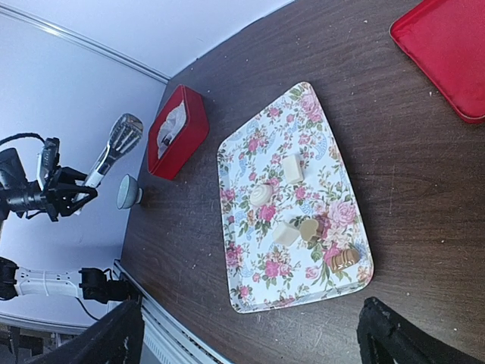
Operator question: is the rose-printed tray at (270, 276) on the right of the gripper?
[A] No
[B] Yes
B
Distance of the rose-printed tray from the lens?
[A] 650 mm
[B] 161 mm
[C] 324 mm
C
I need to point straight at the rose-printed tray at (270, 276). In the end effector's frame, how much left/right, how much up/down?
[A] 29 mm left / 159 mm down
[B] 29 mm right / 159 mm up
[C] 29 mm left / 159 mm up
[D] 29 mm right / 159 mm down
D
